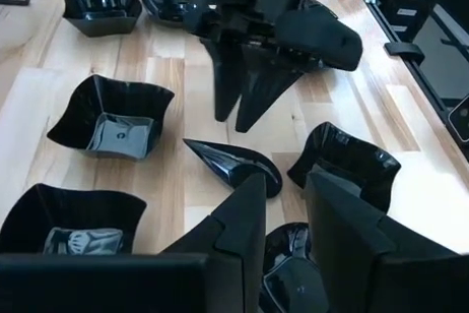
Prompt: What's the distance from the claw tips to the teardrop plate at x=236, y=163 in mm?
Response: about 194 mm

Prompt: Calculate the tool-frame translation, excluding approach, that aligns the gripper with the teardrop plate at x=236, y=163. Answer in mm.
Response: left: 31 mm, down: 73 mm

